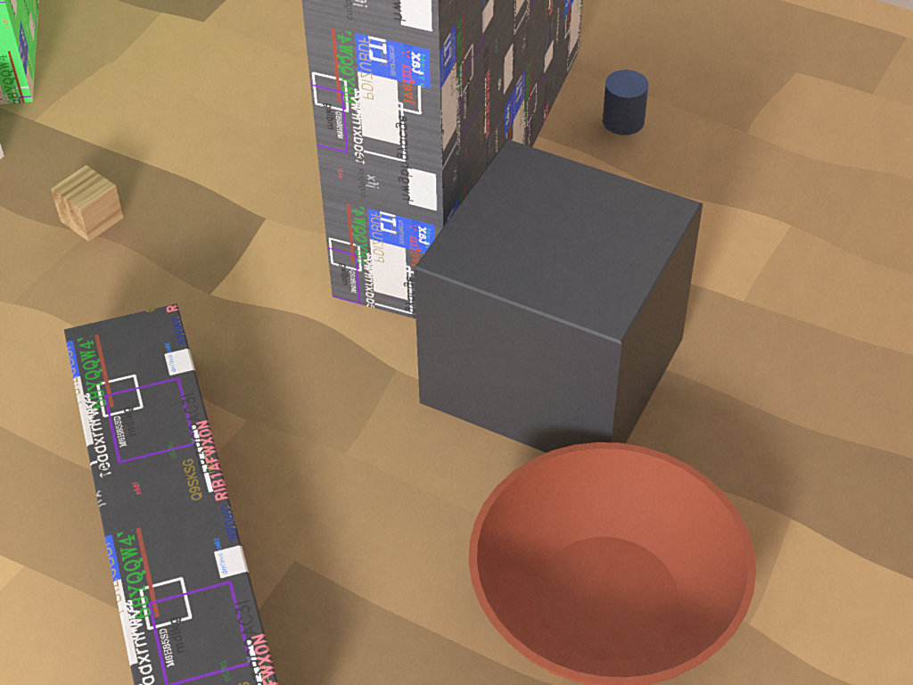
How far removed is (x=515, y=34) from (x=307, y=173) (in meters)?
0.133

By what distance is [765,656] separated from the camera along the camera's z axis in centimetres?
57.0

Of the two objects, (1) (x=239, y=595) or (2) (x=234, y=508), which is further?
(2) (x=234, y=508)

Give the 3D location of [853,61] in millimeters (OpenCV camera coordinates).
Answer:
(200, -141, 791)

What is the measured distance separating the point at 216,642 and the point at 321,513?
0.298ft

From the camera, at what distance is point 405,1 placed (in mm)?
551

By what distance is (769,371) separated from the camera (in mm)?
659

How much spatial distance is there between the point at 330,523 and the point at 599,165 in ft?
0.768

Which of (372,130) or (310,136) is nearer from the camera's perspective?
(372,130)

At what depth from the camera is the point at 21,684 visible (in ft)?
1.857

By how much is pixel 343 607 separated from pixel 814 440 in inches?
7.97

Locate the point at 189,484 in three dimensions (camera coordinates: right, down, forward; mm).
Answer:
(-99, 53, 579)

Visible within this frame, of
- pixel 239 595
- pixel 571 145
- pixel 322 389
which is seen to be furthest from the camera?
pixel 571 145

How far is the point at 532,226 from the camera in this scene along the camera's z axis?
1.969ft

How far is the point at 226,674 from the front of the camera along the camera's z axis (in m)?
0.527

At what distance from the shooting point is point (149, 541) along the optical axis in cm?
56.3

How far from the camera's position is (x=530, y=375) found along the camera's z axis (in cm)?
60.0
